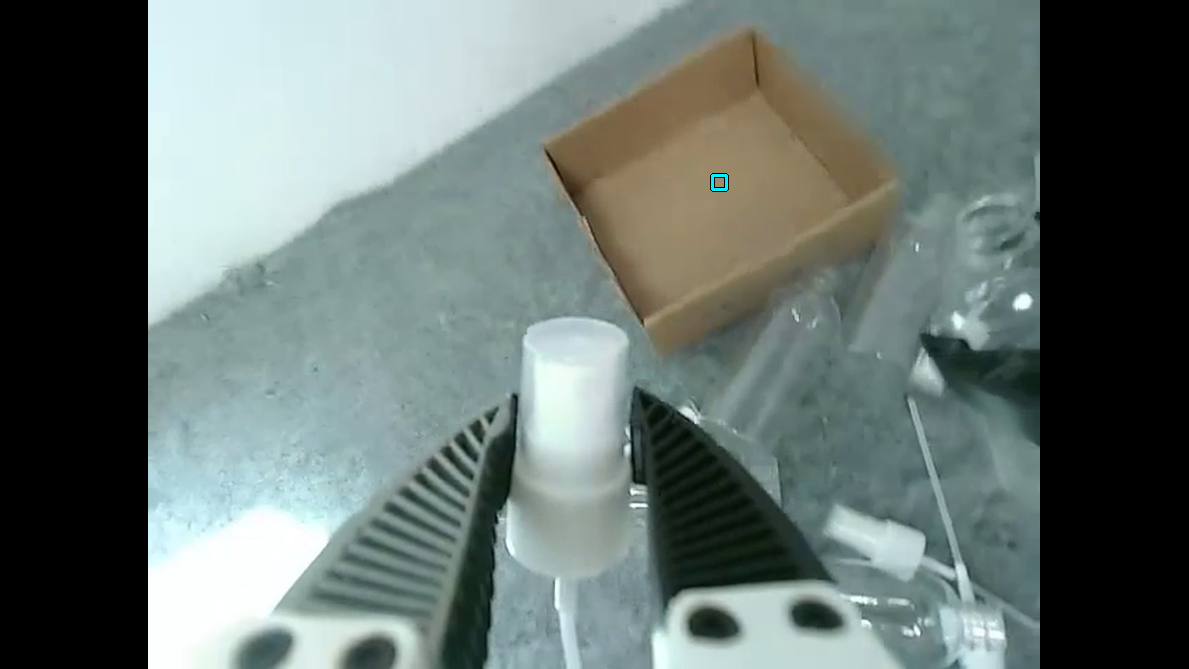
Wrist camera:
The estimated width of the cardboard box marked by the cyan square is 17.7 centimetres.
